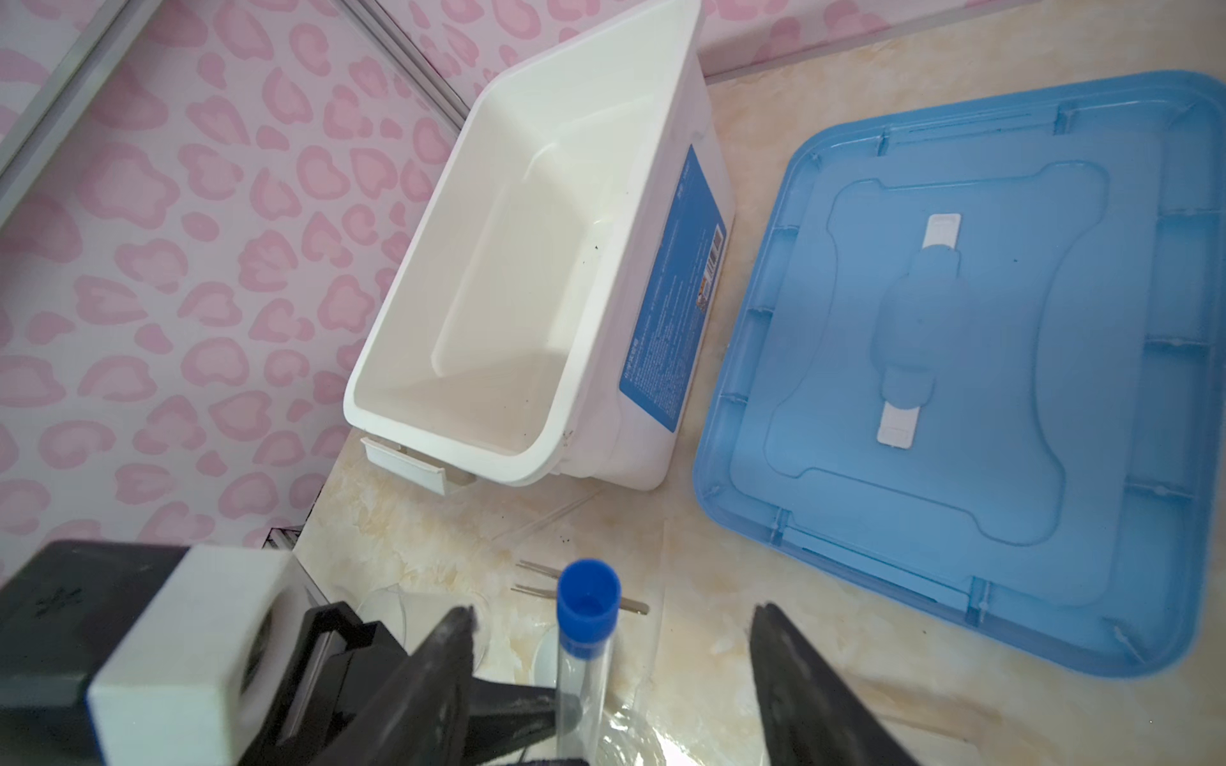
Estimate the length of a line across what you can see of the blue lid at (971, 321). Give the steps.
Physical span ≈ 33.4 cm
Opposite edges: (939, 616), (997, 97)
Apparent span = √((997 − 939)² + (616 − 97)²) = 522 px
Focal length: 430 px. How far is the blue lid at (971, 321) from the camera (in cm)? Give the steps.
Depth = focal length × physical span ÷ apparent span = 430 × 33.4 ÷ 522 = 27.5 cm
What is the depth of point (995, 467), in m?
0.246
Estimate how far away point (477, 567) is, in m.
0.434
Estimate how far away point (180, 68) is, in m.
0.530
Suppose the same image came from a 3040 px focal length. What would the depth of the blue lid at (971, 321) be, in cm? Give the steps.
Depth = focal length × physical span ÷ apparent span = 3040 × 33.4 ÷ 522 = 194.5 cm
